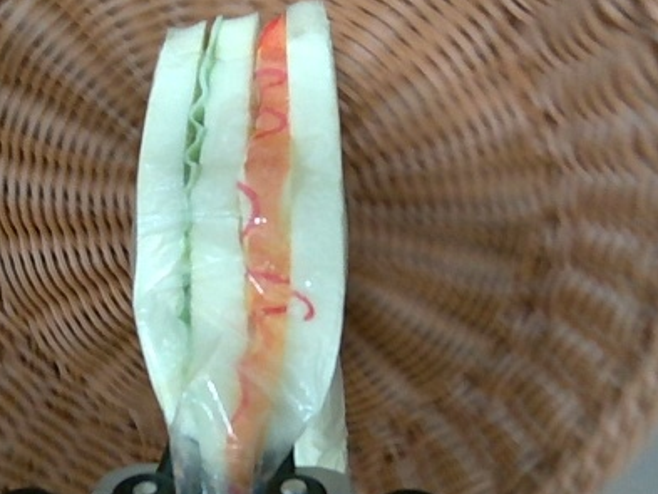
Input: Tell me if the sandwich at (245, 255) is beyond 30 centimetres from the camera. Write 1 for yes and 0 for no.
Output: 0
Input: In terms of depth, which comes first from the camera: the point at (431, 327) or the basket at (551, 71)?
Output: The basket at (551, 71).
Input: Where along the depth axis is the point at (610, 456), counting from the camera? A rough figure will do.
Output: ~21 centimetres.
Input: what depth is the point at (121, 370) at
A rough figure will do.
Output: ~26 centimetres.
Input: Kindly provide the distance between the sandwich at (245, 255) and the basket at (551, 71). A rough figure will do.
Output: ~13 centimetres.
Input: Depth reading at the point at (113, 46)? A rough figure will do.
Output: ~22 centimetres.
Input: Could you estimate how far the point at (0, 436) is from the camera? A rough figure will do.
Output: ~24 centimetres.
